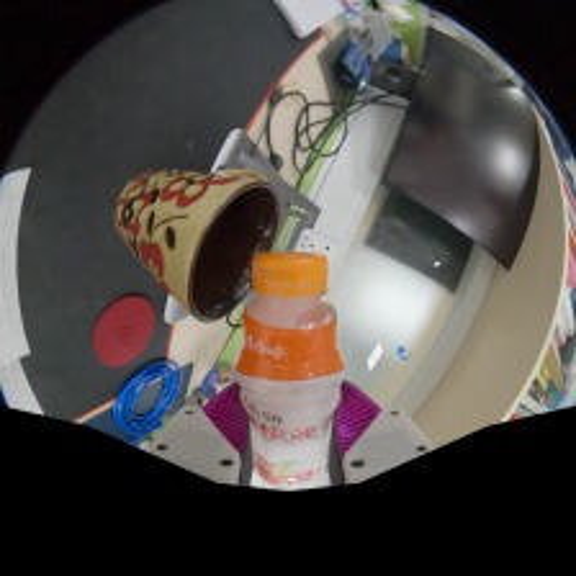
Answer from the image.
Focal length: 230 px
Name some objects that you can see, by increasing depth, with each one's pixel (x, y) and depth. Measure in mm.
1. floral ceramic cup: [199, 235]; 84 mm
2. red round coaster: [124, 327]; 173 mm
3. blue coiled cable: [135, 425]; 227 mm
4. black cable: [302, 140]; 331 mm
5. white power strip: [309, 240]; 414 mm

